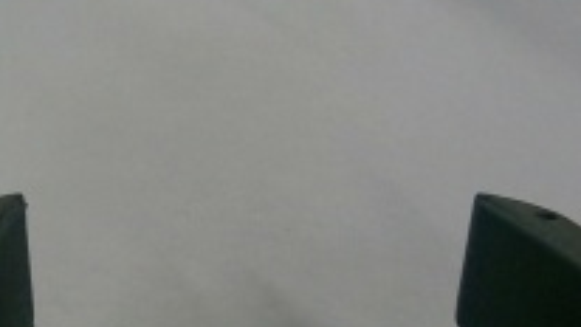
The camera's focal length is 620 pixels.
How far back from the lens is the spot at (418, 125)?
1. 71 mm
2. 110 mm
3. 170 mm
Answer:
3
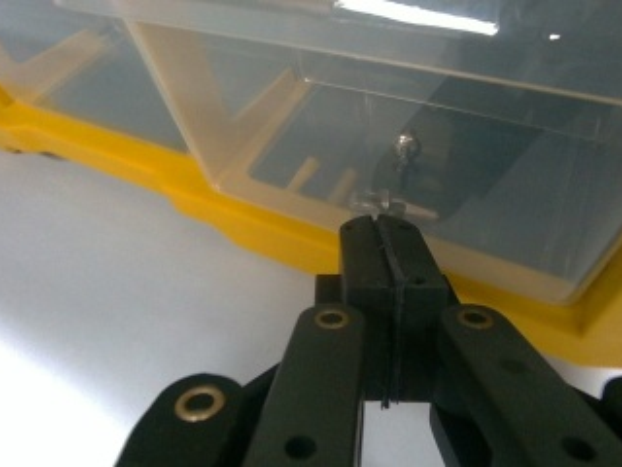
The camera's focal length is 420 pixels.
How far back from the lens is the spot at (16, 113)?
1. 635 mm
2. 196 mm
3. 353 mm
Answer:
2
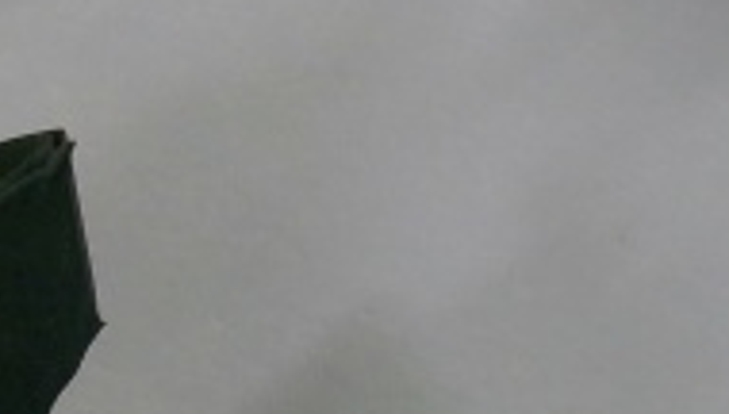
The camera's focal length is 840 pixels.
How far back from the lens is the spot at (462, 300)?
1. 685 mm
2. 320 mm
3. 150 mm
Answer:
3
